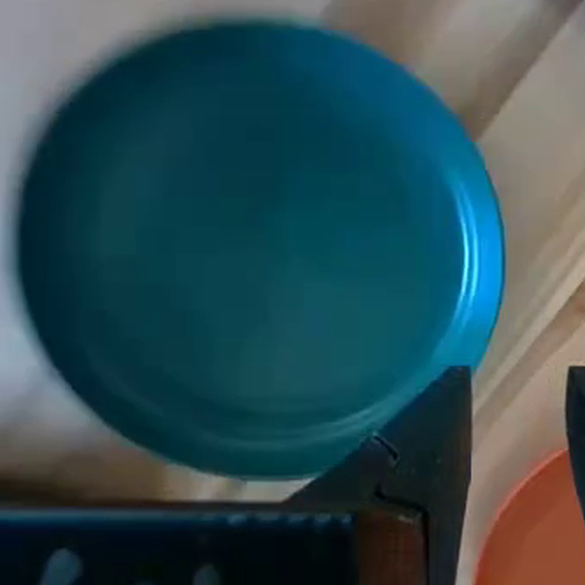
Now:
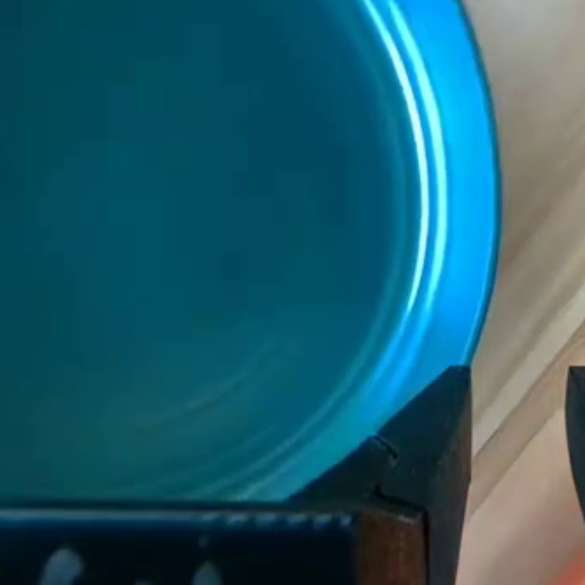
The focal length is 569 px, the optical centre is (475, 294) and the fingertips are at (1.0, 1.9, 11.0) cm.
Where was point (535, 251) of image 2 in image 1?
[524, 278]
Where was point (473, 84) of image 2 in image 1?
[487, 195]
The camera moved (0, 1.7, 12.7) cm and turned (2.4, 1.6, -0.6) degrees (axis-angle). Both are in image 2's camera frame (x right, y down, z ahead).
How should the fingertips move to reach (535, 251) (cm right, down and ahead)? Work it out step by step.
In image 1: (524, 278)
Lens distortion: small
With the camera's turn undone = (524, 278) rotated by (-2.4, -1.6, 0.6) degrees = (508, 302)
Parallax in y = 302 − 251 = 51 px
Pixels from centre = 302 − 294 = 8 px
Depth = (focal length × move down − pixels from centre × move ahead) / parallax = (569 × 1.7 − 8 × 12.7) / 51 = (967.3 − 101.6) / 51 = 865.7 / 51 = 17.0 cm
Right of the camera = (x − centre x) × depth / focal length = (535 − 475) × 17.0 / 569 = 1.8 cm
Down from the camera = (y − centre y) × depth / focal length = (251 − 294) × 17.0 / 569 = -1.3 cm
From the fingertips = (right, down, depth) − fingertips = (1.8, -1.3, 17.0) − (1.0, 1.9, 11.0) = (0.8, -3.2, 6.0) cm
Is that point where the fingertips would close? no
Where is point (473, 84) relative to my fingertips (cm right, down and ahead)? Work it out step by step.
In image 1: (487, 195)
Lens distortion: small
With the camera's turn undone = (487, 195) rotated by (-2.4, -1.6, 0.6) degrees = (472, 219)
Parallax in y = 219 − 84 = 135 px
Pixels from centre = 219 − 294 = -75 px
Depth = (focal length × move down − pixels from centre × move ahead) / parallax = (569 × 1.7 − (-75) × 12.7) / 135 = (967.3 − (-952.5)) / 135 = 1919.8 / 135 = 14.2 cm
Right of the camera = (x − centre x) × depth / focal length = (473 − 475) × 14.2 / 569 = 0.0 cm
Down from the camera = (y − centre y) × depth / focal length = (84 − 294) × 14.2 / 569 = -5.2 cm
From the fingertips = (right, down, depth) − fingertips = (0.0, -5.2, 14.2) − (1.0, 1.9, 11.0) = (-1.0, -7.1, 3.2) cm
Is that point where the fingertips would close? no
